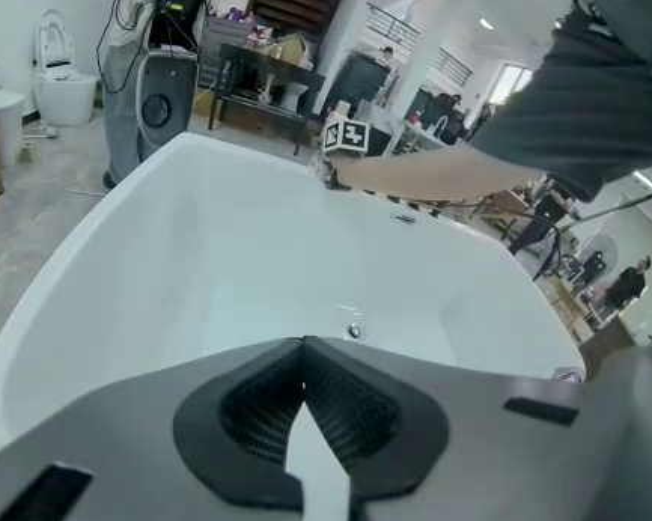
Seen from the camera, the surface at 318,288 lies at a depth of 86 centimeters.
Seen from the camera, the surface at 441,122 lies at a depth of 267 centimeters.
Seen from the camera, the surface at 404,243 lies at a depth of 80 centimeters.
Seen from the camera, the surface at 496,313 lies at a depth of 95 centimeters.
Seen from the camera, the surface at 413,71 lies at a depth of 200 centimeters.
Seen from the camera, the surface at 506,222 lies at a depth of 397 centimeters.
